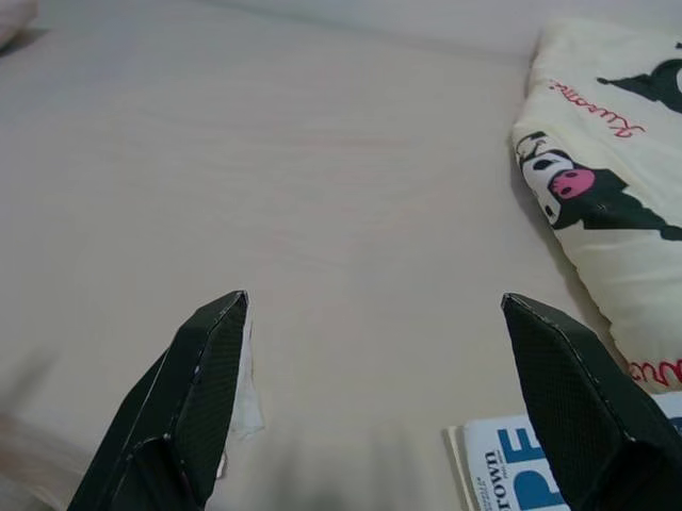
Which one is closer up, the point at [627, 432] or the point at [408, 385]?
=> The point at [627, 432], by the look of it.
Give me the direct distance from the point at [623, 161] to the point at [370, 209]. (in cm) No need to be exact.
=> roughly 32 cm
Looking at this photo, what's the depth of the point at [623, 161] (cm)? No need to be exact.
=> 54 cm or so.
